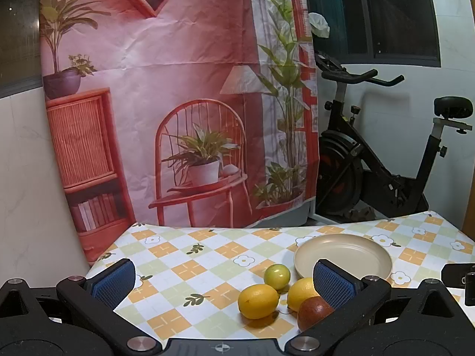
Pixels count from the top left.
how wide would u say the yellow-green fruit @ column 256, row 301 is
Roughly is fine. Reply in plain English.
Around 6 centimeters, I'd say.
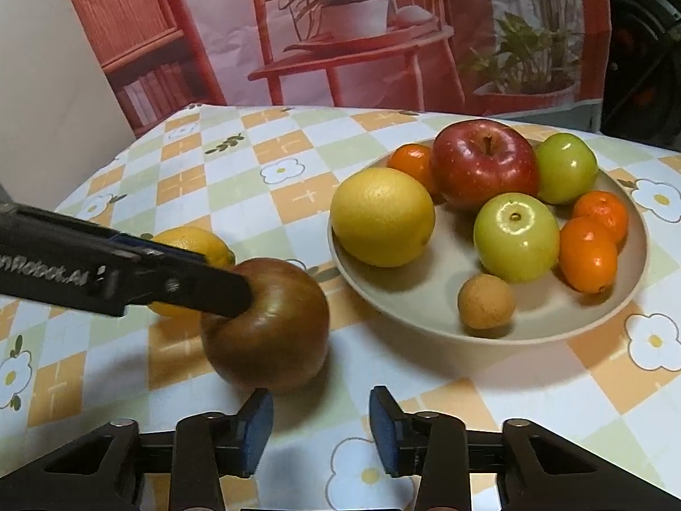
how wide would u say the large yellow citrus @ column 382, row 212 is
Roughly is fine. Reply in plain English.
Around 6 centimeters, I'd say.
